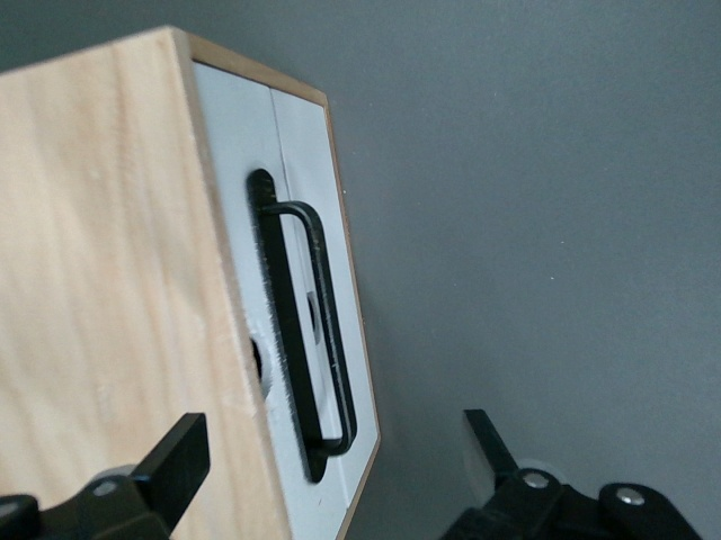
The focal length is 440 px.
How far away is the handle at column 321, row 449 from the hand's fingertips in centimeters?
13.4
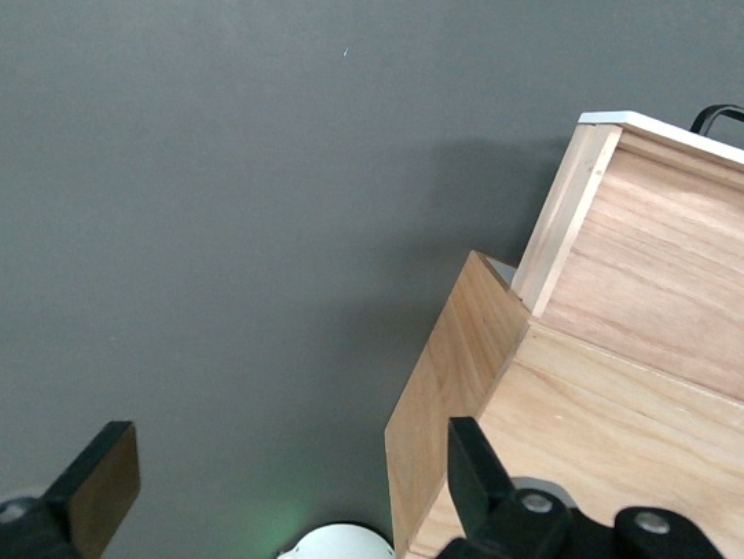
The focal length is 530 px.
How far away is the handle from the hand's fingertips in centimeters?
44.8
